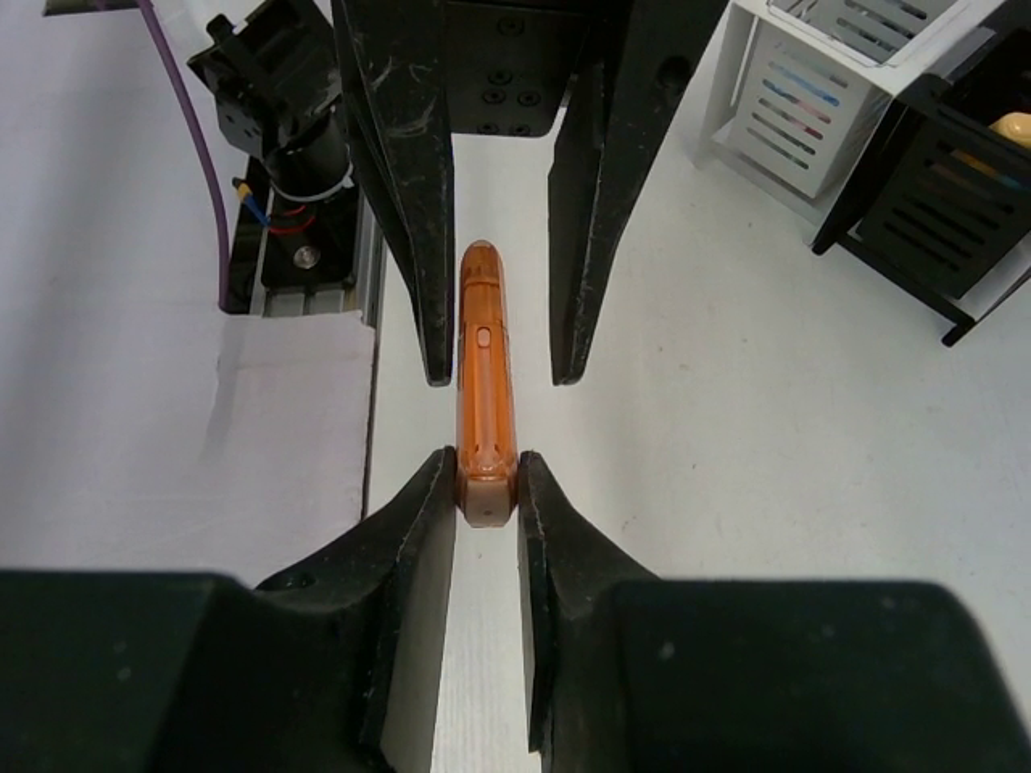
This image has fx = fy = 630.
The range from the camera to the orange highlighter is 133 millimeters.
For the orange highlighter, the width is 12 millimeters.
